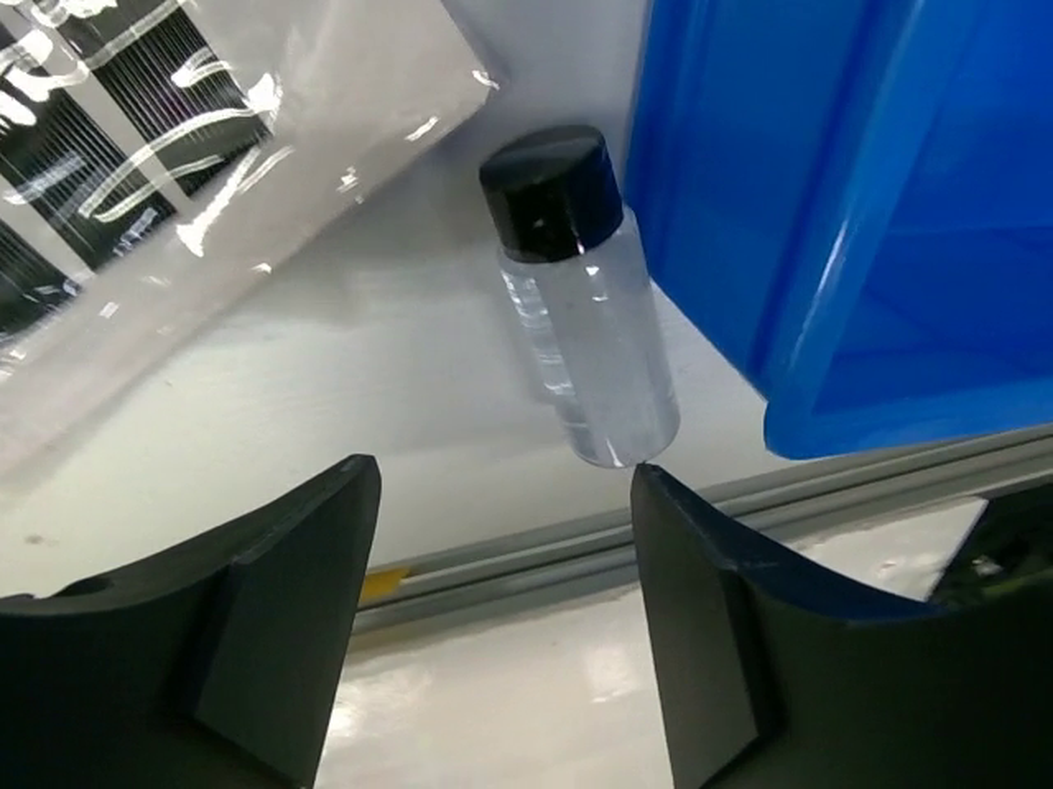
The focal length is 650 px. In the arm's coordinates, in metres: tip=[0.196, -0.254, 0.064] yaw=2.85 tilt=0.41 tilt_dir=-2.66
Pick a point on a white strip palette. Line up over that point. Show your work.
White strip palette: pixel (166, 179)
Spot straight below the gripper: (455, 363)
Offset right in the image ~ -0.061 m
Offset up in the image ~ 0.059 m
Image right, in the arm's axes = (cos(yaw), sin(yaw)) = (cos(2.85), sin(2.85)) = (-0.958, 0.287)
Image up, in the arm's axes = (-sin(yaw), cos(yaw)) = (-0.287, -0.958)
Move = offset right * image right + offset up * image up = -0.061 * (-0.958, 0.287) + 0.059 * (-0.287, -0.958) = (0.042, -0.074) m
Target = tip + move = (0.196, -0.254) + (0.042, -0.074) = (0.238, -0.328) m
Length of the move = sqrt(0.042**2 + (-0.074)**2) = 0.085 m
Lined up before moving (within 0.02 m)? 0.085 >= 0.02, so no
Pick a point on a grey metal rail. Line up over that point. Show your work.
Grey metal rail: pixel (596, 553)
Spot straight below the gripper: (455, 363)
Offset right in the image ~ 0.053 m
Offset up in the image ~ -0.103 m
Image right, in the arm's axes = (cos(yaw), sin(yaw)) = (cos(2.85), sin(2.85)) = (-0.958, 0.287)
Image up, in the arm's axes = (-sin(yaw), cos(yaw)) = (-0.287, -0.958)
Move = offset right * image right + offset up * image up = 0.053 * (-0.958, 0.287) + (-0.103) * (-0.287, -0.958) = (-0.021, 0.114) m
Target = tip + move = (0.196, -0.254) + (-0.021, 0.114) = (0.175, -0.140) m
Length of the move = sqrt((-0.021)**2 + 0.114**2) = 0.116 m
Lined up before moving (within 0.02 m)? 0.116 >= 0.02, so no
